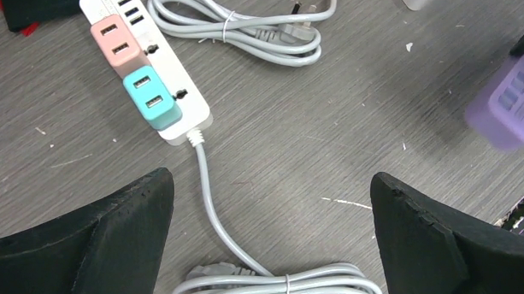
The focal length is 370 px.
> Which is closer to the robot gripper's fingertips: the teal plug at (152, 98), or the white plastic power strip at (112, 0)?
The teal plug.
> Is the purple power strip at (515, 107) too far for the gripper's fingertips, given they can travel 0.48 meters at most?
No.
